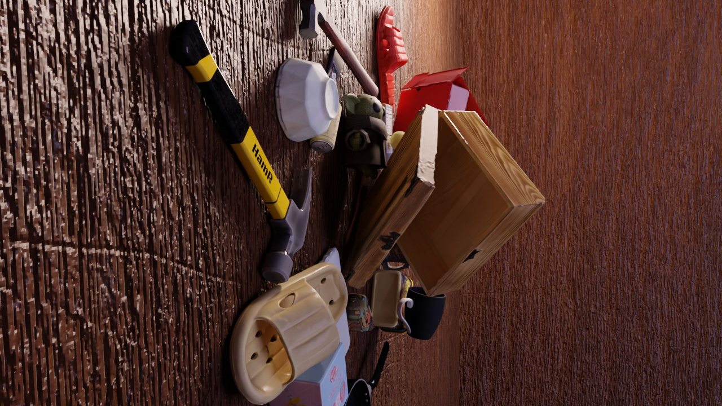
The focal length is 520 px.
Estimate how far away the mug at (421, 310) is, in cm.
111.6
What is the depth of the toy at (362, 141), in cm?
95.0
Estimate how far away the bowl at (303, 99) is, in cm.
72.4
